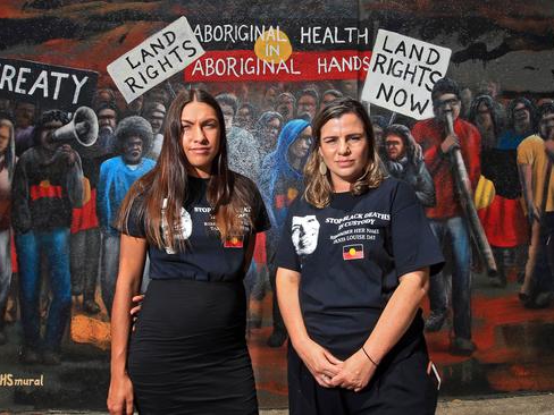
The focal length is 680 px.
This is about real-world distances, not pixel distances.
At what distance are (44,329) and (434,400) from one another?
3.26 m

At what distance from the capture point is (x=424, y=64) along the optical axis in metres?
4.95

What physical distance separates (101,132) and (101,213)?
1.92 ft

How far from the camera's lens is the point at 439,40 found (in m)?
4.97

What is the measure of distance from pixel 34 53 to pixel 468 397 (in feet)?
13.1

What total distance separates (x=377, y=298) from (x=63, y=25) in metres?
3.52

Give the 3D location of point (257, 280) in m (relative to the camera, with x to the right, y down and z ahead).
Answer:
(-0.14, 0.52, 4.89)

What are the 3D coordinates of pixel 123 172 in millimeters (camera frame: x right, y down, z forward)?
(-1101, -248, 4881)

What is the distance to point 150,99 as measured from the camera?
193 inches

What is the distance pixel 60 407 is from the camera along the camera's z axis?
15.9 feet

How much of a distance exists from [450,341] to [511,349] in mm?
471

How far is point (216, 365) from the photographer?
2611 mm

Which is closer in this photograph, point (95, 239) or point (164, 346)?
point (164, 346)

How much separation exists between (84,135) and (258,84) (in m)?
1.30

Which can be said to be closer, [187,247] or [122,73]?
[187,247]

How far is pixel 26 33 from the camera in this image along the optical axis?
490 cm

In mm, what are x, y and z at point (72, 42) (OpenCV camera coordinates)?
(-1471, -1186, 4896)

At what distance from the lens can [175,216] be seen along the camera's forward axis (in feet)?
8.41

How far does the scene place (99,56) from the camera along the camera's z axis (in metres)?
4.90

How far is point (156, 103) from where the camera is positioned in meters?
4.90

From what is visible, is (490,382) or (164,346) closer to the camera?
(164,346)
